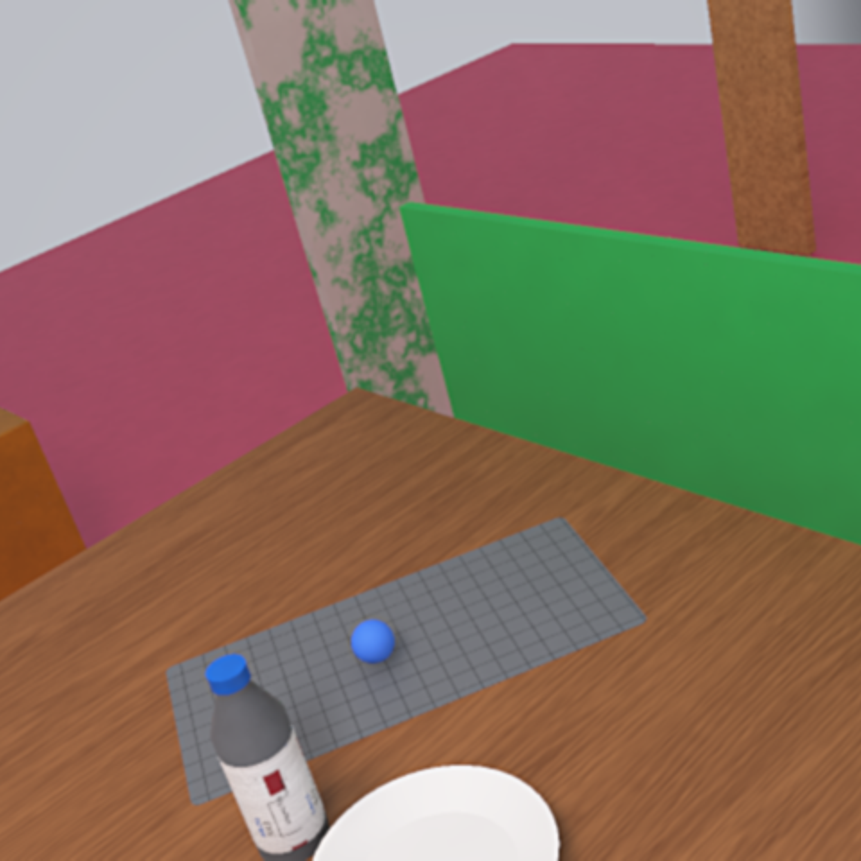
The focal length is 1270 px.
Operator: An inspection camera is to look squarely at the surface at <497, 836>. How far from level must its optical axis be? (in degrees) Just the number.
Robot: 89
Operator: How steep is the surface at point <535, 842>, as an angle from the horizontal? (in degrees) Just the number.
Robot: 28
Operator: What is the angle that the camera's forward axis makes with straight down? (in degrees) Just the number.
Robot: 62
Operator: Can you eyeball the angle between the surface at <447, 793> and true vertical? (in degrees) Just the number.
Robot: 62
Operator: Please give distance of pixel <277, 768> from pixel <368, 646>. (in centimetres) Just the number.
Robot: 22.4
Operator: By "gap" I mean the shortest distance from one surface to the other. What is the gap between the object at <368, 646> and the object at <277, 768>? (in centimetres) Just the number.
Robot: 16.4
